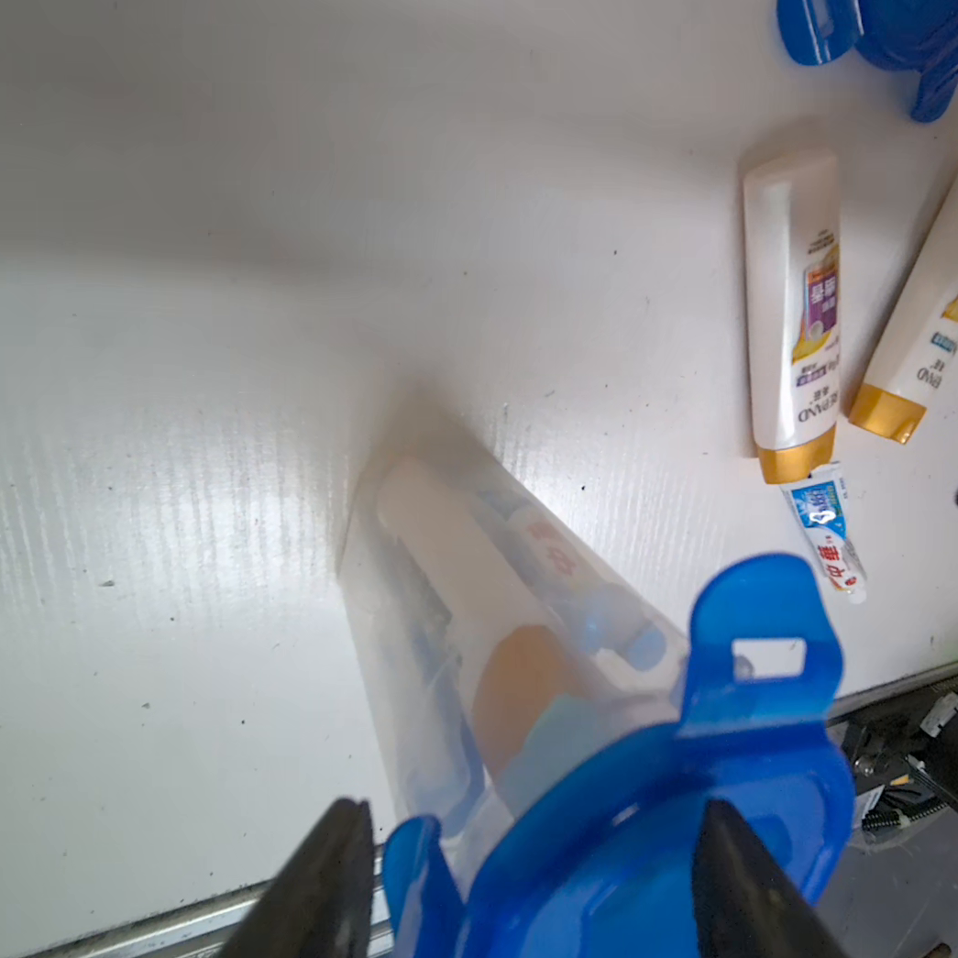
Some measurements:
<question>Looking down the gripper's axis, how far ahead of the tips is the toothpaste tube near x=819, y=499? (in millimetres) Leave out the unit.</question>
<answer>196</answer>
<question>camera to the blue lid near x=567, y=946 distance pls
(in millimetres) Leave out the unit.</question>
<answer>98</answer>
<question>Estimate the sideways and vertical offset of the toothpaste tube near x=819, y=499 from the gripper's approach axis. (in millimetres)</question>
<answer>137 to the right, 50 down</answer>
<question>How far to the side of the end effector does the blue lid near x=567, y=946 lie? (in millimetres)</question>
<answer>6 to the right</answer>
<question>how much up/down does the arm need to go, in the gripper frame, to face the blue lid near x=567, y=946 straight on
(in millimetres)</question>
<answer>17 down</answer>
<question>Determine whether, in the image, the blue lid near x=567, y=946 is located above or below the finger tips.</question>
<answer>below</answer>
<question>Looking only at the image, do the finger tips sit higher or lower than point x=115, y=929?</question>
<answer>higher</answer>
